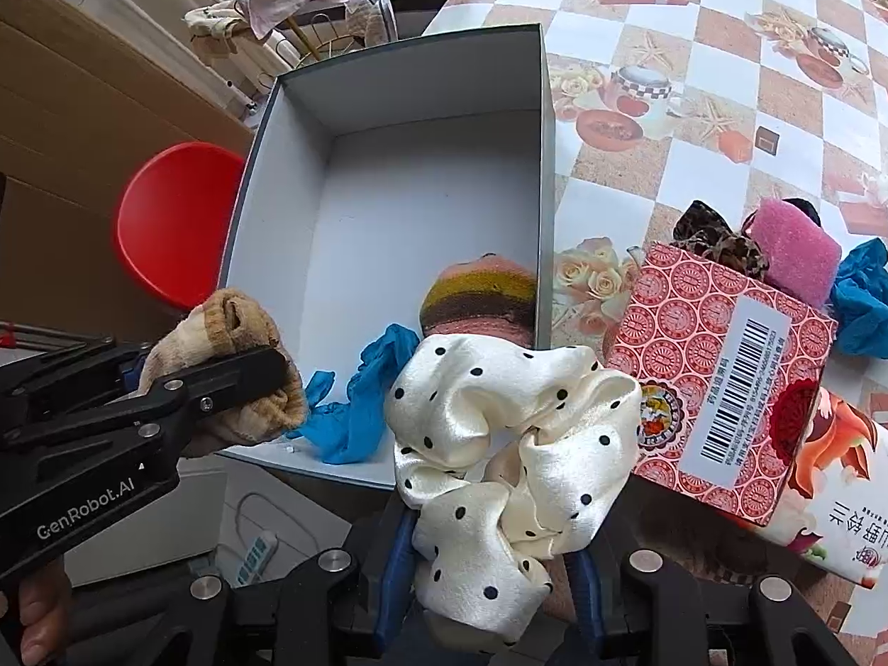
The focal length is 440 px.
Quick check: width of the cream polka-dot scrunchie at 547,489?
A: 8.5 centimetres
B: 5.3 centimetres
B
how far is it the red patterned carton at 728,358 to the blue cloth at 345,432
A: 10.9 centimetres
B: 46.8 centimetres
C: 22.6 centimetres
C
